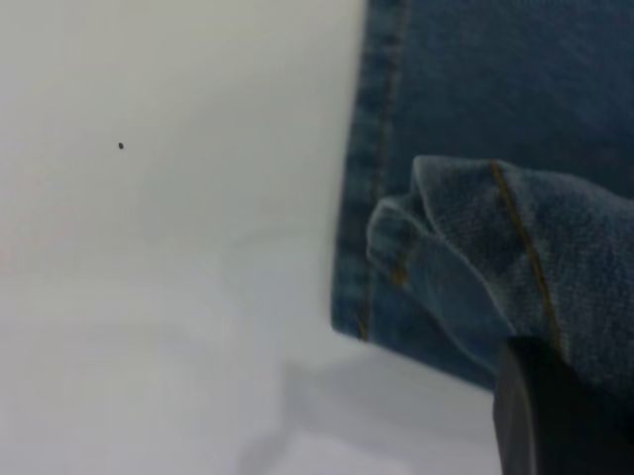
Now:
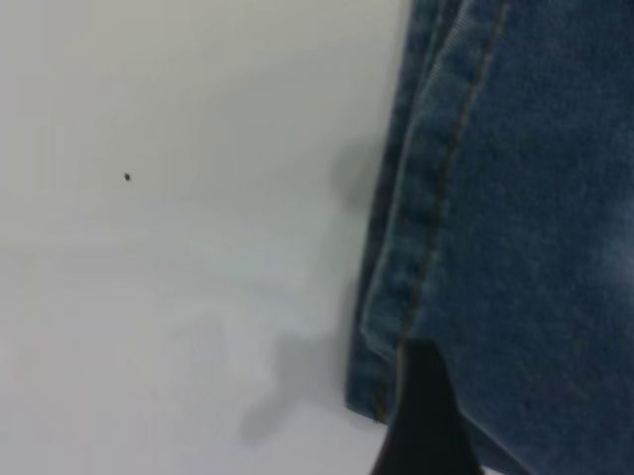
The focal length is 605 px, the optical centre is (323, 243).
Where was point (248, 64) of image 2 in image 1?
[236, 51]
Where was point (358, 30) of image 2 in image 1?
[330, 15]
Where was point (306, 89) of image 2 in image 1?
[288, 68]
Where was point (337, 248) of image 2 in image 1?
[320, 201]
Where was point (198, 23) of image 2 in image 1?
[192, 19]
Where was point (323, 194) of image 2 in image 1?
[306, 155]
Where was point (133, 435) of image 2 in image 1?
[144, 382]
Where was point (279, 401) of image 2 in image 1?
[275, 339]
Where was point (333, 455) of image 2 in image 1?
[324, 382]
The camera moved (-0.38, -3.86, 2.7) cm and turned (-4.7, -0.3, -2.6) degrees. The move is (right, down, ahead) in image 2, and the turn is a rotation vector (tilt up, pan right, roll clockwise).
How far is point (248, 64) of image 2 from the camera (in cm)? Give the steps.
Same point in image 1: (236, 51)
Lens distortion: small
With the camera's turn undone = (236, 51) rotated by (4.7, 0.3, 2.6) degrees = (247, -9)
Disparity in y = -9 - 64 = -73 px
Pixels from centre = -9 - 243 = -252 px
Depth = (focal length * move down - pixels from centre * move ahead) / disparity = (605 * (-3.86) - (-252) * 2.7) / (-73) = (-2335.3 - (-680.4)) / (-73) = -1654.9 / (-73) = 22.7 cm
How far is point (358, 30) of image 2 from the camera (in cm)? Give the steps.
Same point in image 1: (330, 15)
Lens distortion: small
With the camera's turn undone = (330, 15) rotated by (4.7, 0.3, 2.6) degrees = (345, -43)
Disparity in y = -43 - 30 = -73 px
Pixels from centre = -43 - 243 = -286 px
Depth = (focal length * move down - pixels from centre * move ahead) / disparity = (605 * (-3.86) - (-286) * 2.7) / (-73) = (-2335.3 - (-772.2)) / (-73) = -1563.1 / (-73) = 21.4 cm
